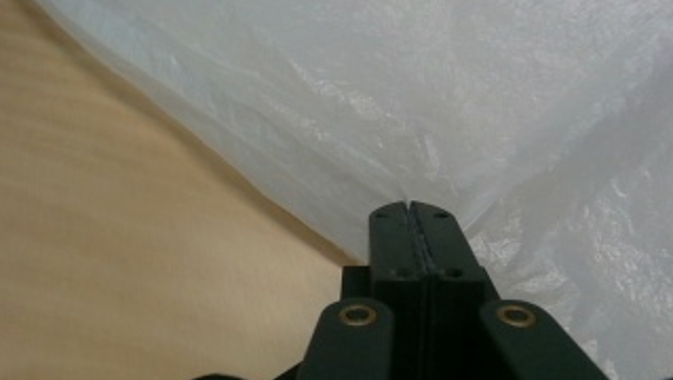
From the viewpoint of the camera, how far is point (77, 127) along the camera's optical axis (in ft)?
0.51

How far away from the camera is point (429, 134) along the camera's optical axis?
13.6 cm

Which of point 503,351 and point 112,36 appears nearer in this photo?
point 503,351

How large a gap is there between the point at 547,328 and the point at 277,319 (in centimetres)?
7.0

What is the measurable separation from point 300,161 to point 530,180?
0.07m

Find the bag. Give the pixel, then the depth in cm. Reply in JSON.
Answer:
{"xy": [555, 98], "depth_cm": 15.5}

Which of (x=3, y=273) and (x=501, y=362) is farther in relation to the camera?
(x=3, y=273)

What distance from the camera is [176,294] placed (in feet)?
0.40

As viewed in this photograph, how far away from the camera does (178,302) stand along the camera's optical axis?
4.68 inches

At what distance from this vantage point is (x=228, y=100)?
14.4cm

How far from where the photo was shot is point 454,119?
0.467 ft

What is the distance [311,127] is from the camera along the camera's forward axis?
135 mm

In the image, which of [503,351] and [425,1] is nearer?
[503,351]

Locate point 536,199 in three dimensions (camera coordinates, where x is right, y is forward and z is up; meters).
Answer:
(0.056, 0.124, -0.003)

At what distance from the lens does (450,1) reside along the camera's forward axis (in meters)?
0.18

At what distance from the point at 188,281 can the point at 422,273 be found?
71 mm

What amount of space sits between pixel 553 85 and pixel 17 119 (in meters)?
0.18

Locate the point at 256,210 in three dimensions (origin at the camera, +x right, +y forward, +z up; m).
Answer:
(-0.022, 0.131, -0.006)
